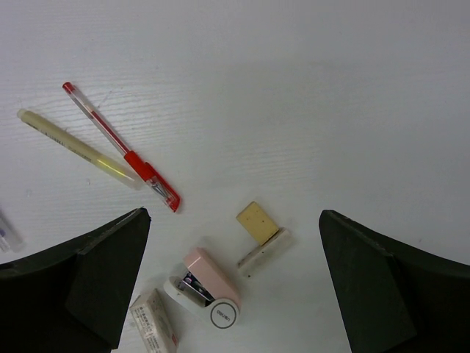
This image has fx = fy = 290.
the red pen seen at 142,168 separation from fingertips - 5 in
